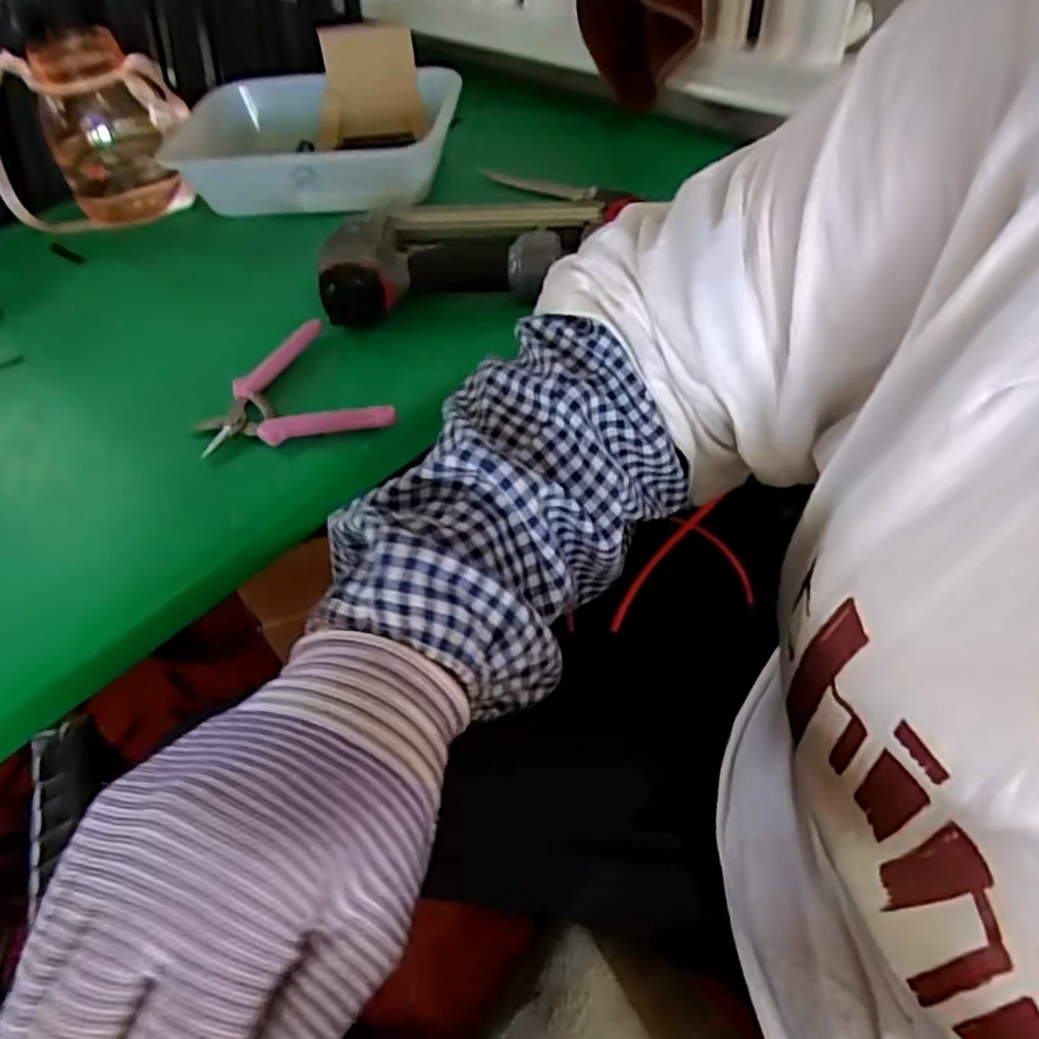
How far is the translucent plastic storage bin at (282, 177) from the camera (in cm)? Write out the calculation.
Opposite edges: (158, 151), (448, 134)
True size across the line of sight ≈ 30.0 cm
Size in pixels = √((448 − 158)² + (151 − 134)²) = 290 px
Focal length ≈ 740 px
Depth = focal length × true size ÷ size in pixels = 740 × 30.0 ÷ 290 = 76.6 cm
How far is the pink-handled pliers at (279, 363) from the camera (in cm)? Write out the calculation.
Opposite edges: (204, 448), (396, 413)
True size across the line of sight ≈ 14.8 cm
Size in pixels = √((396 − 204)² + (448 − 413)²) = 195 px
Depth = focal length × true size ÷ size in pixels = 740 × 14.8 ÷ 195 = 56.2 cm
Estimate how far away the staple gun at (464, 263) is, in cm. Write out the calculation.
Opposite edges: (318, 263), (607, 220)
True size across the line of sight ≈ 24.8 cm
Size in pixels = √((607 − 318)² + (263 − 220)²) = 292 px
Depth = focal length × true size ÷ size in pixels = 740 × 24.8 ÷ 292 = 62.8 cm
